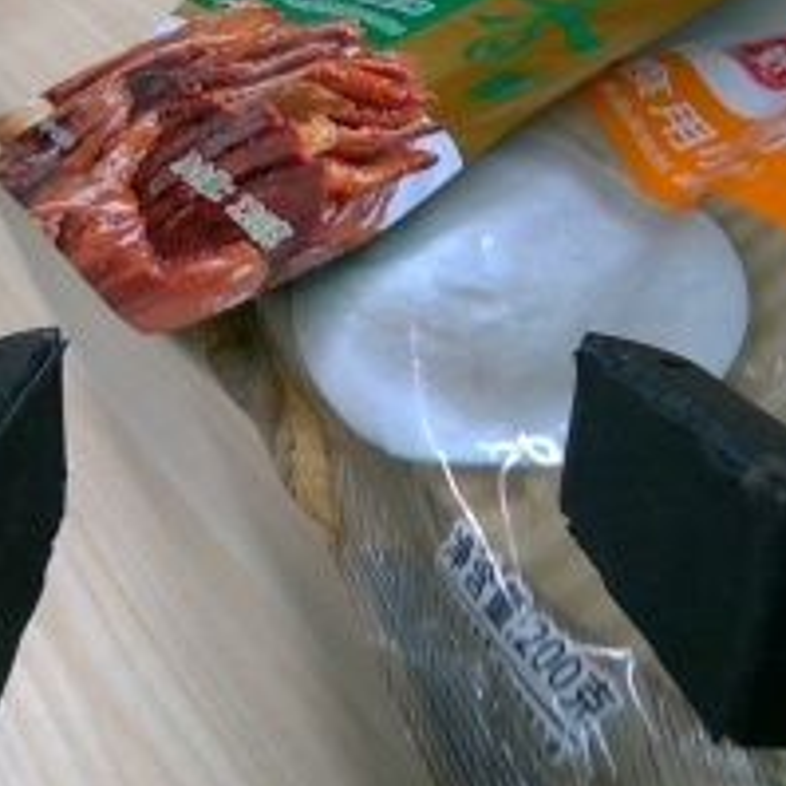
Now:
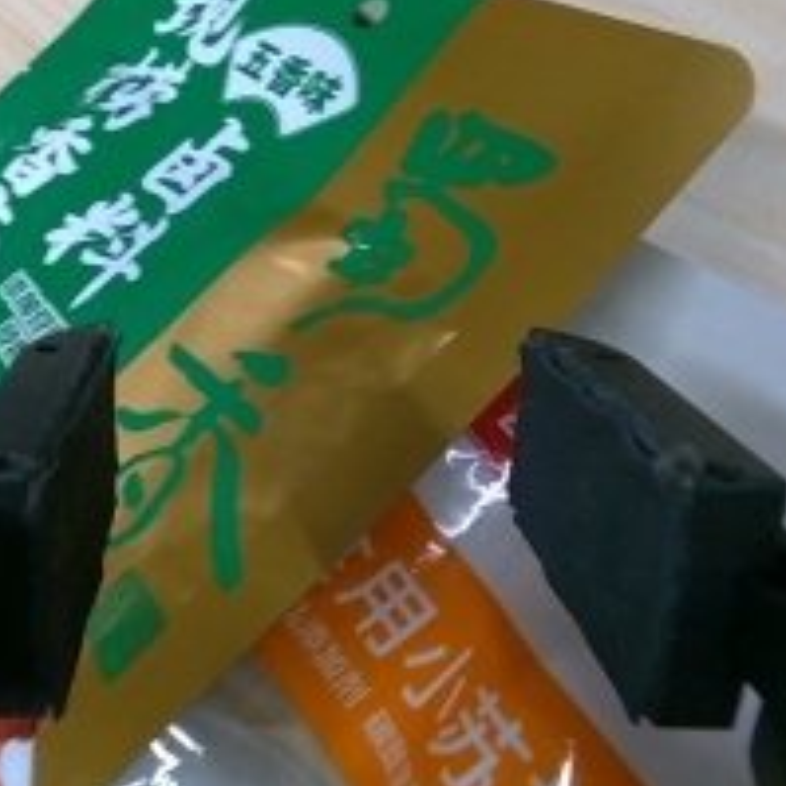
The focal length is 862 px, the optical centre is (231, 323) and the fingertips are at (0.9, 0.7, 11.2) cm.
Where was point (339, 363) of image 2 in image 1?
out of view
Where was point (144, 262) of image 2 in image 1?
out of view
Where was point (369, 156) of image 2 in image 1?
out of view
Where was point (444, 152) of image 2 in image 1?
out of view
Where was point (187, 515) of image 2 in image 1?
[545, 44]
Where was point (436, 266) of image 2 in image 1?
out of view
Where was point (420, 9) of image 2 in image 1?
out of view
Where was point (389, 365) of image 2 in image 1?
out of view
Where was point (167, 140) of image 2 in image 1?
out of view
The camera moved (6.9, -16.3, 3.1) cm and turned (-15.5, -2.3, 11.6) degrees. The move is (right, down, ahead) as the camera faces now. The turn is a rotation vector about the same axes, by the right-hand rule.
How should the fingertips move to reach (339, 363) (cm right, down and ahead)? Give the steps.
Same point in image 1: out of view, so can't triangulate
Depth by eye: about 14.2 cm
Right of the camera = (x - centre x) * depth / focal length = (339 - 231) * 14.2 / 862 = 1.8 cm
Down from the camera = (y - centre y) * depth / focal length = (363 - 323) * 14.2 / 862 = 0.7 cm
Offset = (right, down, depth) - fingertips = (1.8, 0.7, 14.2) - (0.9, 0.7, 11.2) = (0.9, 0.0, 3.0) cm
Between the fingers? no
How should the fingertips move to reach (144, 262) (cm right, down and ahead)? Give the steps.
Same point in image 1: out of view, so can't triangulate
Depth by eye: about 17.3 cm
Right of the camera = (x - centre x) * depth / focal length = (144 - 231) * 17.3 / 862 = -1.7 cm
Down from the camera = (y - centre y) * depth / focal length = (262 - 323) * 17.3 / 862 = -1.2 cm
Offset = (right, down, depth) - fingertips = (-1.7, -1.2, 17.3) - (0.9, 0.7, 11.2) = (-2.6, -1.9, 6.1) cm
Between the fingers? no
